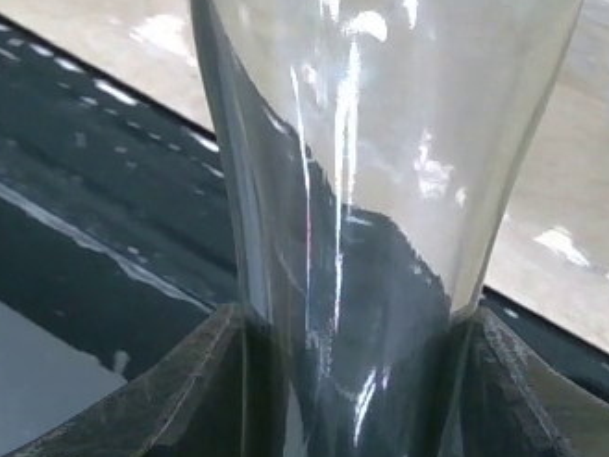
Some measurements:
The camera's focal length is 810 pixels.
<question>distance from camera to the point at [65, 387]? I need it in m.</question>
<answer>0.359 metres</answer>
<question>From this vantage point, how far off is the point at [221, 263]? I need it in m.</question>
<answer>0.324 metres</answer>
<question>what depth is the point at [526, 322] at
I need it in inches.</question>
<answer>11.4 inches</answer>
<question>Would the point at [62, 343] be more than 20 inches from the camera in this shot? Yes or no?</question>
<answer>No</answer>
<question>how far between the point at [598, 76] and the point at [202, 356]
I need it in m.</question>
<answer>0.199 metres</answer>
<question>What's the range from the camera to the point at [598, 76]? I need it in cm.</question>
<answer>26.2 centimetres</answer>
